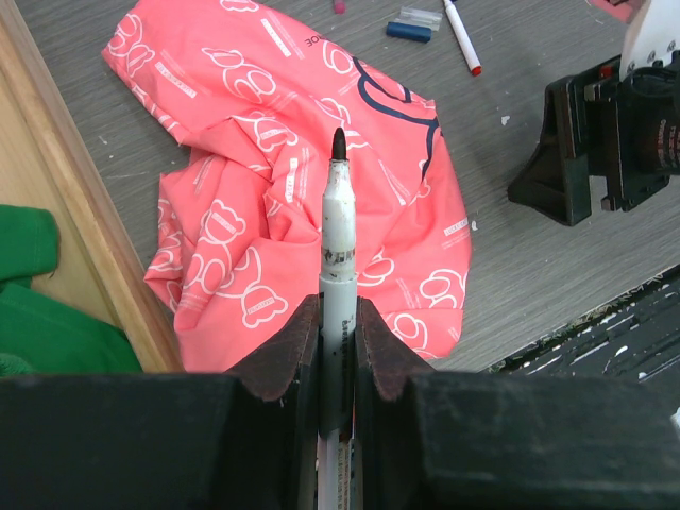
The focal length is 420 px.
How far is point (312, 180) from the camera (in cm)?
29.8
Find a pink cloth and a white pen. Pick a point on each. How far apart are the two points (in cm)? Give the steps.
Pink cloth: pixel (251, 89), depth ≈ 32.1 cm
White pen: pixel (338, 211), depth ≈ 9.7 cm
Difference across the image ≈ 13.7 cm
Depth difference = 32.1 - 9.7 = 22.4 cm
Distance = √(difference across the image² + depth difference²) = √(13.7² + 22.4²) = 26.3 cm
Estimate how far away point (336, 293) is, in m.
0.104
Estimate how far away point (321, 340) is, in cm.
11.1
